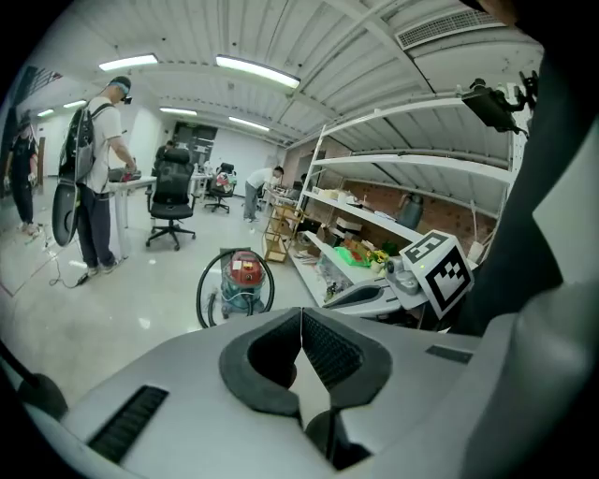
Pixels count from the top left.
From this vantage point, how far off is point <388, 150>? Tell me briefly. The distance between the lens and point <388, 150> is 1402 mm.
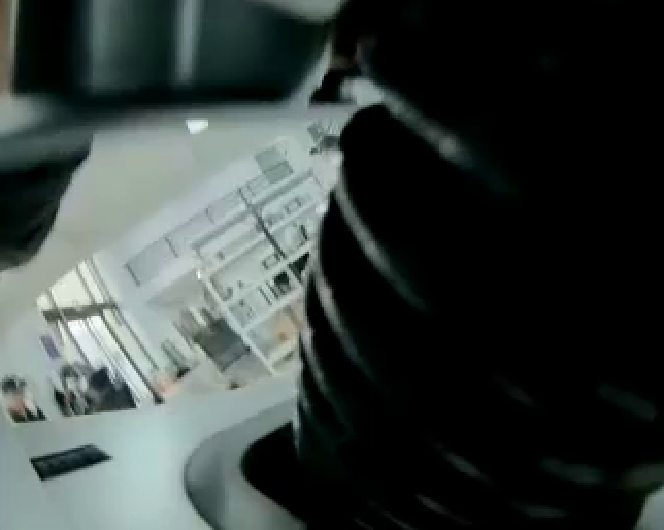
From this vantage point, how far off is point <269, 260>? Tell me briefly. The distance between the lens and point <269, 260> is 4103 mm.
